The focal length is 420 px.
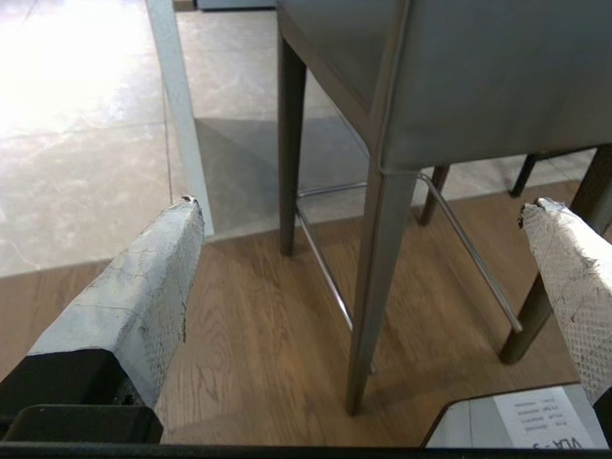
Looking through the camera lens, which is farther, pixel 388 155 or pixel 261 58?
pixel 261 58

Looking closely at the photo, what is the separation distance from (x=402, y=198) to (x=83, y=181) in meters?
1.066

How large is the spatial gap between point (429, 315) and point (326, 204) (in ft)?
1.386

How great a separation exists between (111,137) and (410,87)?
1257mm

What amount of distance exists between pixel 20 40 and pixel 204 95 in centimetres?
95.0

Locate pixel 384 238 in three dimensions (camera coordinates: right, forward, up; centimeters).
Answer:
(8.4, 44.0, -0.9)

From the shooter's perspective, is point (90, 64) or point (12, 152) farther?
point (90, 64)

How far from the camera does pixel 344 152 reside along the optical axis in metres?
1.332

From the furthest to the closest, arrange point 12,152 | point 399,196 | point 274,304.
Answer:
1. point 12,152
2. point 274,304
3. point 399,196

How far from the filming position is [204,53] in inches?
72.29

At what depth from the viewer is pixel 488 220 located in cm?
112.8

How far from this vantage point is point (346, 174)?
1251mm

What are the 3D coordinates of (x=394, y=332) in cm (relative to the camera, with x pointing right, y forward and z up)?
(19.1, 87.2, -22.0)

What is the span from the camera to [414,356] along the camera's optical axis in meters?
0.835

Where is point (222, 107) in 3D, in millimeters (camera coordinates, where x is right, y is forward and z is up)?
(-299, 1506, 438)

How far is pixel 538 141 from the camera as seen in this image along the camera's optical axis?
1.322 ft

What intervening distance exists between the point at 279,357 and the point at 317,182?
0.565 metres

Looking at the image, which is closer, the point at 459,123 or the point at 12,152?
the point at 459,123

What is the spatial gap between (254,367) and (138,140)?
2.891ft

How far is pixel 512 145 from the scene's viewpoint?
1.304 feet

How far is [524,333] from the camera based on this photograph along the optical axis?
0.744 metres

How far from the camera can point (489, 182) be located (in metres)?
1.250

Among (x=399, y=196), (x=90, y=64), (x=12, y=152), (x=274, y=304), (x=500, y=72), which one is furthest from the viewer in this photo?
(x=90, y=64)
